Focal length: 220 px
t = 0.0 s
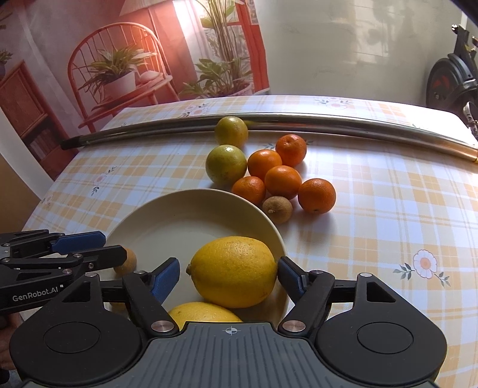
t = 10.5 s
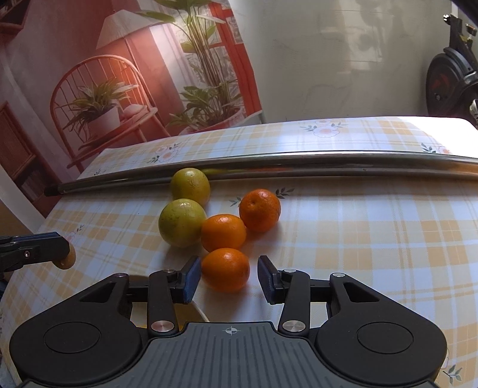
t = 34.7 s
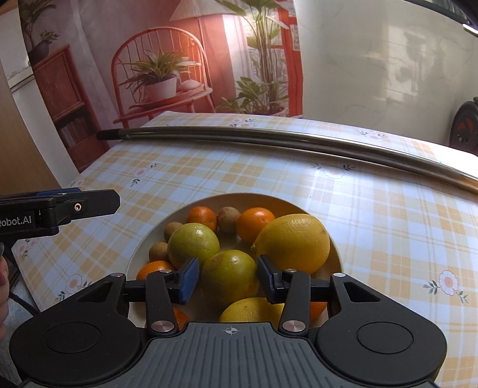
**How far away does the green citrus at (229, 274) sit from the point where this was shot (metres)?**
0.126

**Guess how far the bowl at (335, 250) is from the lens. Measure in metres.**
0.177

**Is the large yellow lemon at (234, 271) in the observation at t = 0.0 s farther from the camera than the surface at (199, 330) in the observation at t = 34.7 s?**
Yes.

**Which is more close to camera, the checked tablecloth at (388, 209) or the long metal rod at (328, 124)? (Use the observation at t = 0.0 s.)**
checked tablecloth

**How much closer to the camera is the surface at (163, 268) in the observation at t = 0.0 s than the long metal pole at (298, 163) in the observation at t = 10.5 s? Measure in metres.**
0.115

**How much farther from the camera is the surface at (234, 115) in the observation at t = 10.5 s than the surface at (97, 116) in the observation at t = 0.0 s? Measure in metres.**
0.231

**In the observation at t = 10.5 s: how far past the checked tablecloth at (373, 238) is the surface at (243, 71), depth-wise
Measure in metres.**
0.756

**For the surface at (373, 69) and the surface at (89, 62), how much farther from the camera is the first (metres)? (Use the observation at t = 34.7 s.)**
0.260

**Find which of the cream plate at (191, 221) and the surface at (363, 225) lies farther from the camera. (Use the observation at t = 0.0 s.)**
cream plate at (191, 221)

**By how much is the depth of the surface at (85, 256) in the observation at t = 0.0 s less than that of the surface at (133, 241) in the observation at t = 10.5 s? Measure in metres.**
0.104

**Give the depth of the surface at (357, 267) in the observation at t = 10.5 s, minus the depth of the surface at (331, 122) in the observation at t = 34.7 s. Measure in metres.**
-1.114

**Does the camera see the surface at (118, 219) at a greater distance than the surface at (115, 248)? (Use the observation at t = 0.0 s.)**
Yes.

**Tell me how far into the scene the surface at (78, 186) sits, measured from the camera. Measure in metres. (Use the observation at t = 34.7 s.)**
0.398

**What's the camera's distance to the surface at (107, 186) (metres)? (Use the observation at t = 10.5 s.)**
0.362

